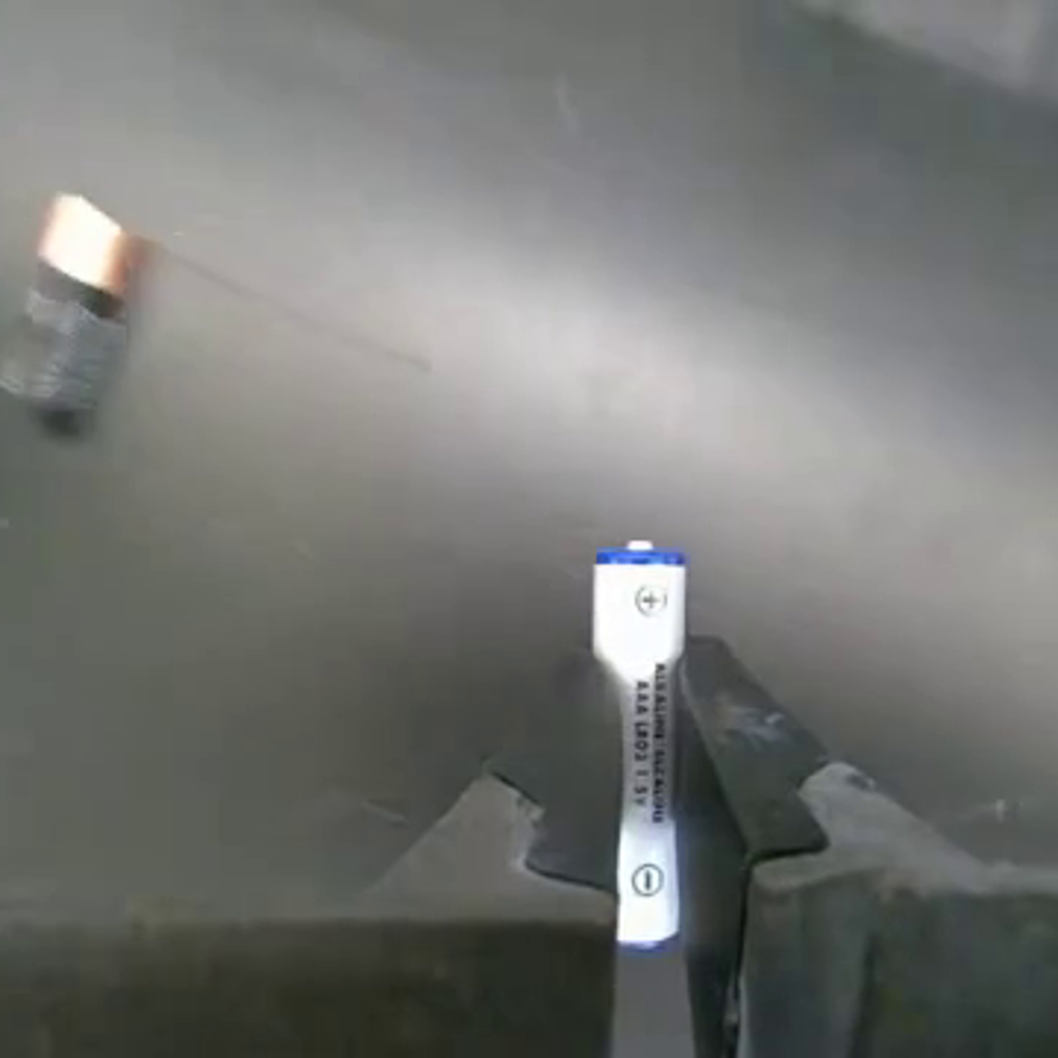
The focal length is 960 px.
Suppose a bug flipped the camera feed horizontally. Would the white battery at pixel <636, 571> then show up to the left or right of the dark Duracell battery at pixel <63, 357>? Left
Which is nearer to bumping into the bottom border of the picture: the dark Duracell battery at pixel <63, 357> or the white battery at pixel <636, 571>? The white battery
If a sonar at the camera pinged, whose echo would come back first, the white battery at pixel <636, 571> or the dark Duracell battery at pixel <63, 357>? The white battery
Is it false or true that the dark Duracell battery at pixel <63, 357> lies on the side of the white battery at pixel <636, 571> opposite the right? True
